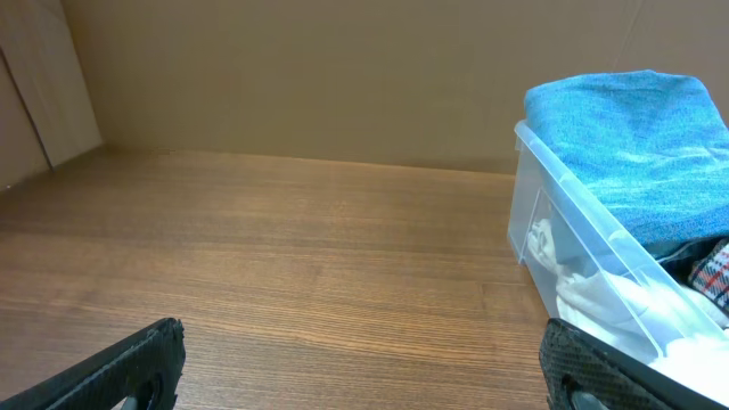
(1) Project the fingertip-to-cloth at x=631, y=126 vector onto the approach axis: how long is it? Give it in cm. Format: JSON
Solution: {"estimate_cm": 28.0}
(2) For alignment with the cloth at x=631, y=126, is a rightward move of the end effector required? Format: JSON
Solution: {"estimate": true}
